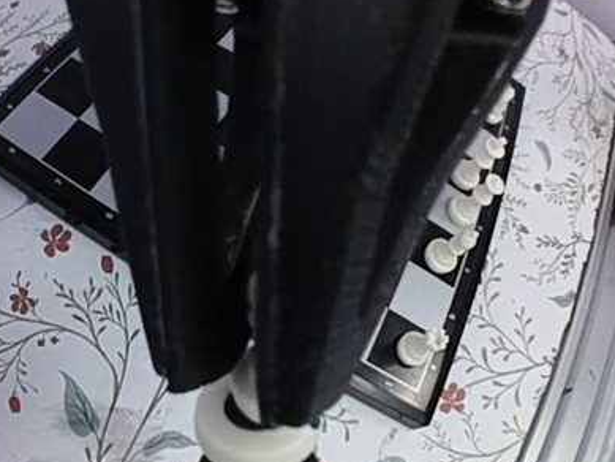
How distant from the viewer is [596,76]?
48.4cm

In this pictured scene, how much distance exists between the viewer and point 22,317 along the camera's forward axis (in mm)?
229

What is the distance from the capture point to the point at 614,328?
349 millimetres

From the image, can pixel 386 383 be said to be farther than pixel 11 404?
Yes

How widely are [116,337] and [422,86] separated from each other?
22.8 cm

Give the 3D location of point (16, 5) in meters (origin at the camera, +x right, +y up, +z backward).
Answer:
(-0.190, 0.148, -0.296)

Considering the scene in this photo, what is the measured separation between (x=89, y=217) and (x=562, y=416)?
11.82 inches

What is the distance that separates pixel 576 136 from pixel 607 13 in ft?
0.891

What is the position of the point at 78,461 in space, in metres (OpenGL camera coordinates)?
(-0.100, -0.105, -0.212)

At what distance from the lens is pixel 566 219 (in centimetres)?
37.6

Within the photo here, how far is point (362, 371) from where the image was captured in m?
0.258

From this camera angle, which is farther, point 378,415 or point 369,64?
point 378,415

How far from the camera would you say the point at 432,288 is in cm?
29.0

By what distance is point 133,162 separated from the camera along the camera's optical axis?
0.054m

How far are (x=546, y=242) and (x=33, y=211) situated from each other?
1.074ft

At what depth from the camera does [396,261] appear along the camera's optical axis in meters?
0.059

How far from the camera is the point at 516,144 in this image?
0.390m

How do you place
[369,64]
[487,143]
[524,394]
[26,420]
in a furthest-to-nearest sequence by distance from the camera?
[487,143] > [524,394] > [26,420] > [369,64]

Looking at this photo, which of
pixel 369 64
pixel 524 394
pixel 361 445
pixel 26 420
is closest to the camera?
pixel 369 64

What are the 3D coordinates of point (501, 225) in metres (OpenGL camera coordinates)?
(0.132, 0.003, -0.350)

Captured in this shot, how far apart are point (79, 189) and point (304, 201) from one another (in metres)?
0.228

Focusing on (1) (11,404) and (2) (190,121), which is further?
(1) (11,404)

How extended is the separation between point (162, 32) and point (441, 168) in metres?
0.031
